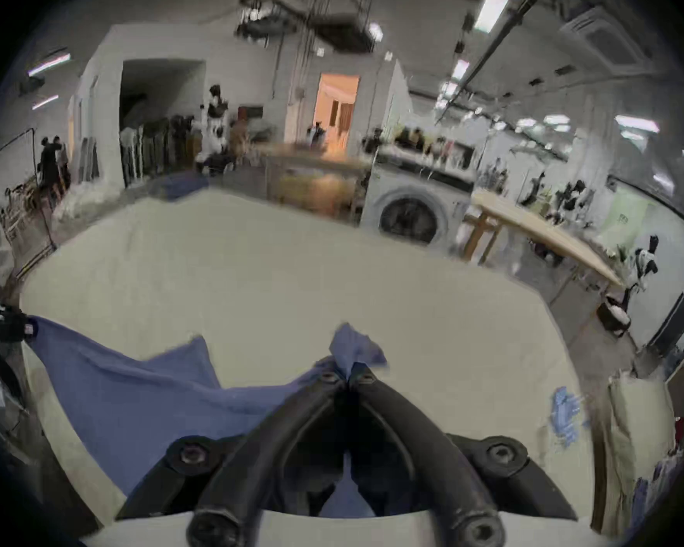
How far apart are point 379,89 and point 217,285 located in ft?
20.478

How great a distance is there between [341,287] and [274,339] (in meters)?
0.269

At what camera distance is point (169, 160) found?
3.407 m

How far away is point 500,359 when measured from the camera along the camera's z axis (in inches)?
19.31

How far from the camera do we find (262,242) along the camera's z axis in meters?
0.817

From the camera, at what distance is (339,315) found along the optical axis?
22.30 inches

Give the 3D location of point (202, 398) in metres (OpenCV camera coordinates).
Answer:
(-0.251, 0.225, 0.304)

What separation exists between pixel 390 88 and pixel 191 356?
6.539 meters

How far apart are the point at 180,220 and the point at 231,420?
0.951 m

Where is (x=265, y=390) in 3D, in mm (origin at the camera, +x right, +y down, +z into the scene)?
(-141, 215, 352)

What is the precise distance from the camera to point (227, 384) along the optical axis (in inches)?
13.78

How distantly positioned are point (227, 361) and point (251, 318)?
0.129 m

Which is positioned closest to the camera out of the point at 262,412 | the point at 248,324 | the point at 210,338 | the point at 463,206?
the point at 262,412

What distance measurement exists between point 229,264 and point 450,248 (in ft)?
3.867

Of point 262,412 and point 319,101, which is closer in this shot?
point 262,412

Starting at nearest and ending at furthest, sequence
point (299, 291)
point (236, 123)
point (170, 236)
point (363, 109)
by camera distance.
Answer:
point (299, 291), point (170, 236), point (236, 123), point (363, 109)

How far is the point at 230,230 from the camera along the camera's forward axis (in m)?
0.854

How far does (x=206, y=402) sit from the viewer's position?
301 millimetres

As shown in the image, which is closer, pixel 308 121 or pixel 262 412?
pixel 262 412

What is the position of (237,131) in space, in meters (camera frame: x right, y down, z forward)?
(-2.460, -3.284, 4.056)

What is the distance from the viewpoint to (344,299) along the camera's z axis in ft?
2.036

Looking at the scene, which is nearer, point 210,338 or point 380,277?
point 210,338

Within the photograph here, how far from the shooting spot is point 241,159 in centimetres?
399.4
